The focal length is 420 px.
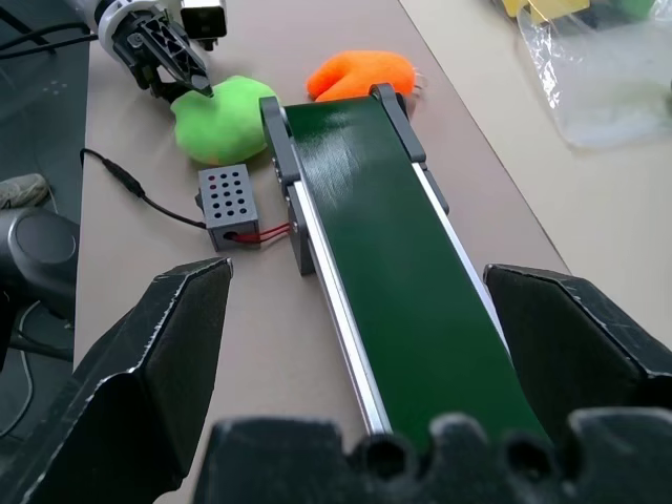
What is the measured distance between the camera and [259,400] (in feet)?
0.899

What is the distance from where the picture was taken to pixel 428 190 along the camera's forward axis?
30.3cm

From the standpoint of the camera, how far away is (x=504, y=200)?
1.250 ft

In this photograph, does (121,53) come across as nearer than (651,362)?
No

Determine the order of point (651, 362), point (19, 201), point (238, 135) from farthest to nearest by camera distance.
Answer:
point (19, 201), point (238, 135), point (651, 362)

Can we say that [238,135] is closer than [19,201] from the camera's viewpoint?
Yes

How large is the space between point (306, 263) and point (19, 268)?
25.9cm

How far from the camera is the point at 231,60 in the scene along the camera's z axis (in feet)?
1.503

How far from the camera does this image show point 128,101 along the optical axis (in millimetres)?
412

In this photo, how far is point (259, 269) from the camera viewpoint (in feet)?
1.075

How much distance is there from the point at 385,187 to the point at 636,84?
0.388 metres

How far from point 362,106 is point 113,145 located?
23.1cm

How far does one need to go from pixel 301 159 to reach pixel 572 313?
0.838ft

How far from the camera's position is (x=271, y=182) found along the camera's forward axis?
0.369m

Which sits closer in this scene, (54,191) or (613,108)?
(613,108)

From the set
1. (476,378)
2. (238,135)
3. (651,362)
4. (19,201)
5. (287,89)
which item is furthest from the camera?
(19,201)

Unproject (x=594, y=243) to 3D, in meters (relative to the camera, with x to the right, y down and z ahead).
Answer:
(0.231, -0.006, 0.360)

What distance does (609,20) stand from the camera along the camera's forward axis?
1.712 feet

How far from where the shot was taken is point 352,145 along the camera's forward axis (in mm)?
319

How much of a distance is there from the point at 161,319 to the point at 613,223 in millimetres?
422

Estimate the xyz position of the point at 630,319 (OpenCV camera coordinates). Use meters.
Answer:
(0.048, 0.011, 0.066)

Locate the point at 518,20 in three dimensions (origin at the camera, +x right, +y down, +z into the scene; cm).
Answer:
(23.4, -28.6, 51.2)

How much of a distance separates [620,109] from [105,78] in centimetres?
55.5
